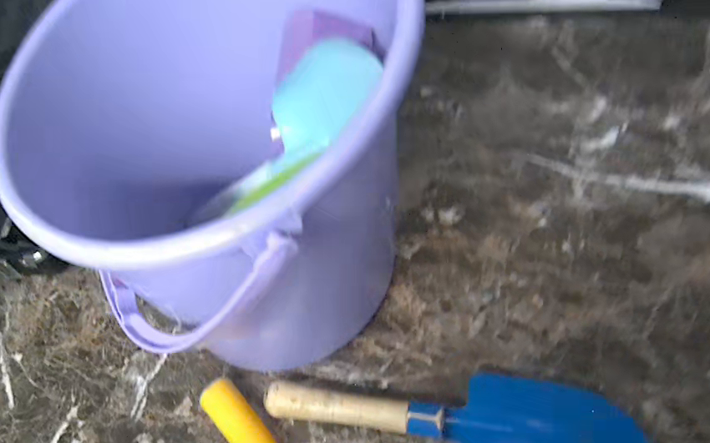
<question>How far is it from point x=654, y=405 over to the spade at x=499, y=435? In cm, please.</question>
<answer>8.2 cm</answer>
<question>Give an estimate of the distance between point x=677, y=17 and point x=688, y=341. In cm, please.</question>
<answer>23.3 cm</answer>
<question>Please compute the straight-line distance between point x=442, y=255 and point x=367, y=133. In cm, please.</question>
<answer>19.0 cm</answer>
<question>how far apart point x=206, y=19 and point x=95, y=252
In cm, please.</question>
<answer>18.7 cm</answer>
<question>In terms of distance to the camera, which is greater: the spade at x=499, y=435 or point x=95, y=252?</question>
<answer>The spade at x=499, y=435</answer>
